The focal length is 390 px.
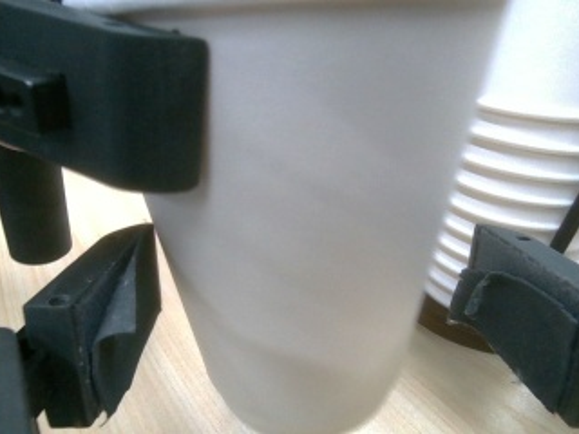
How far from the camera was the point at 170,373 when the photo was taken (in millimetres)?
193

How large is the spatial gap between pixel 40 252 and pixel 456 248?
19.2 cm

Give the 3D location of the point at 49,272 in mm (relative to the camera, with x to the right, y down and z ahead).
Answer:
(-163, 38, 261)

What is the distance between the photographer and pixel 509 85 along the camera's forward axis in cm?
16.3

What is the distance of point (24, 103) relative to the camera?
5.2 centimetres

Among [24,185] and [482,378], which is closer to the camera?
[24,185]

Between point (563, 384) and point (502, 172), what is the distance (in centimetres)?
12.6

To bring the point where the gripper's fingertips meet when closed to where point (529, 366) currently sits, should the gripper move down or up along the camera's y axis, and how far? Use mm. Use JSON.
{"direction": "down", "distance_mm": 20}

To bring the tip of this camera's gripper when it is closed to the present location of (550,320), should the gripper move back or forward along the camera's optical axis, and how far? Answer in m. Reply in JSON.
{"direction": "back", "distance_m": 0.046}

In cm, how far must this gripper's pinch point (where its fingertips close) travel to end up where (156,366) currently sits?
13.1

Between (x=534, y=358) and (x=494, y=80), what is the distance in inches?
5.21

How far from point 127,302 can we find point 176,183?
2.4 cm

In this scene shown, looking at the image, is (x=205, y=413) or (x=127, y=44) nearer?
(x=127, y=44)

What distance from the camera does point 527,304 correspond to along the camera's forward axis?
72 millimetres

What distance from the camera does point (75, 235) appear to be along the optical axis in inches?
11.88

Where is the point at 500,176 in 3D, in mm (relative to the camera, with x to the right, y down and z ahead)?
(93, -18, 176)

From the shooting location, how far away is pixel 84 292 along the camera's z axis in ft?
0.19

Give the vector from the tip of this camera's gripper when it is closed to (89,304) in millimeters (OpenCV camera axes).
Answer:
(-35, 7, -54)

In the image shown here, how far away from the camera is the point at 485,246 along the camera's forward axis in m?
0.08

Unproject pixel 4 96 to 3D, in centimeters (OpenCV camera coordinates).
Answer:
(-4.1, -1.7, 5.5)

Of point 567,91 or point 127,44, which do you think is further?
point 567,91

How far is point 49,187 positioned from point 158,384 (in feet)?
0.34

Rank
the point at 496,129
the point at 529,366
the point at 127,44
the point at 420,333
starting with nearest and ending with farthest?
the point at 127,44 → the point at 529,366 → the point at 496,129 → the point at 420,333

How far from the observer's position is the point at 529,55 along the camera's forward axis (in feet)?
0.51

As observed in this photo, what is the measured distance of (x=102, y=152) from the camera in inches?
2.17

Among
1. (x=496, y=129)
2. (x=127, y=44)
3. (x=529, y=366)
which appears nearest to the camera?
(x=127, y=44)
